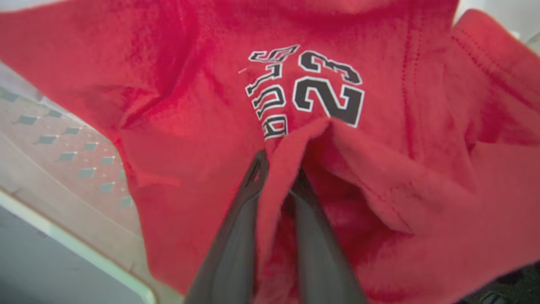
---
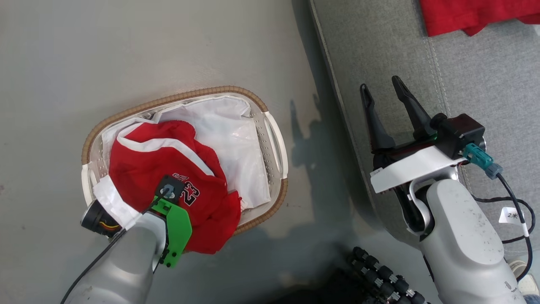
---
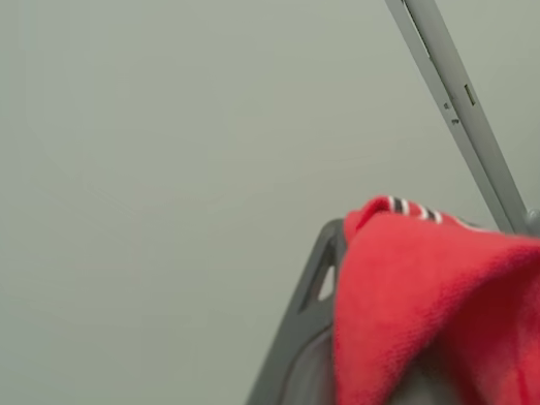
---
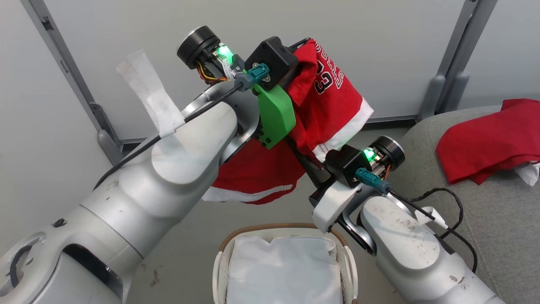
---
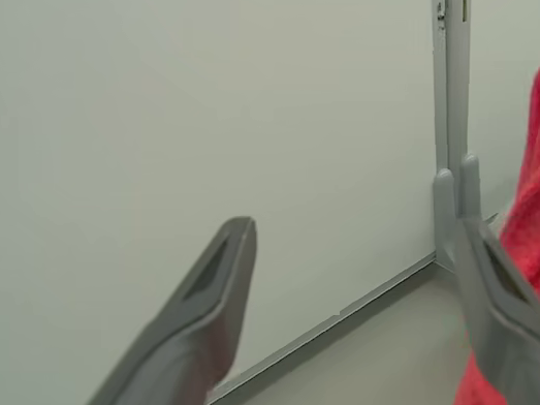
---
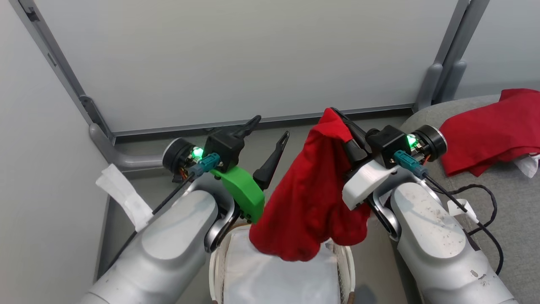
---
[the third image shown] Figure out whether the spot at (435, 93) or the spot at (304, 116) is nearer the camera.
The spot at (304, 116) is closer to the camera.
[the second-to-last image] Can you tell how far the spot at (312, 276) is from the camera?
Approximately 74.2 cm.
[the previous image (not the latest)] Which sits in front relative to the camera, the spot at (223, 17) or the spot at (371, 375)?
The spot at (223, 17) is nearer.
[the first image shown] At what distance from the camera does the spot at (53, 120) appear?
It's roughly 10.6 cm from the lens.
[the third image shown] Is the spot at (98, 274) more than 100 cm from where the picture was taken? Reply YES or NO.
NO
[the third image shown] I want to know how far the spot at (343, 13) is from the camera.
I'd estimate 60.1 cm.
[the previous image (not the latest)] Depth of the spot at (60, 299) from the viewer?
The spot at (60, 299) sits about 56.0 cm away.
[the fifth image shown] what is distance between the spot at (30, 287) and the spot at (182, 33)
I'd say 30.1 cm.
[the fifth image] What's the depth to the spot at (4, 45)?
Somewhere near 45.2 cm.
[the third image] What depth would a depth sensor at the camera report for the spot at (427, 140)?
68.1 cm, roughly.
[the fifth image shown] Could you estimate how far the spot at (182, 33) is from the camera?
Estimated at 52.5 cm.
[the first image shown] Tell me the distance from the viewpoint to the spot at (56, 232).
7.8 cm from the camera.
